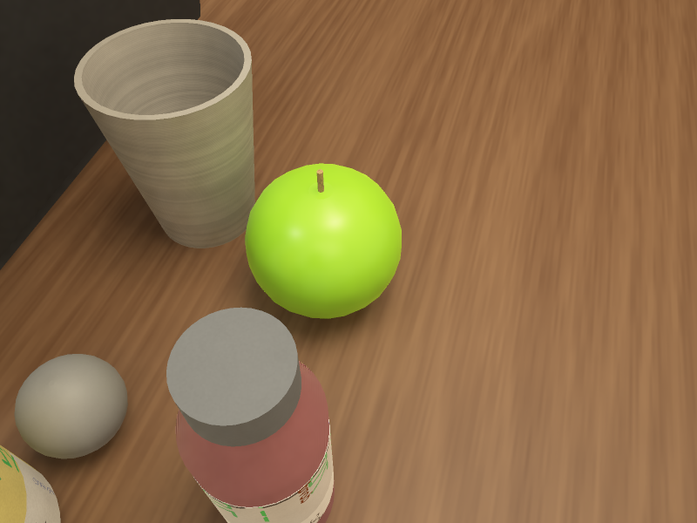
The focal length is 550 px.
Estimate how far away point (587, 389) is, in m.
0.237
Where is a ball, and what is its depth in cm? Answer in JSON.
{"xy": [71, 406], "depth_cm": 19.5}
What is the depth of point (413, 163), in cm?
32.3
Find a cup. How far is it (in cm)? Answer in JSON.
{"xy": [184, 146], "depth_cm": 22.2}
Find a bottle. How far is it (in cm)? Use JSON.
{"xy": [252, 419], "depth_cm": 11.9}
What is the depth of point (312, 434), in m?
0.144
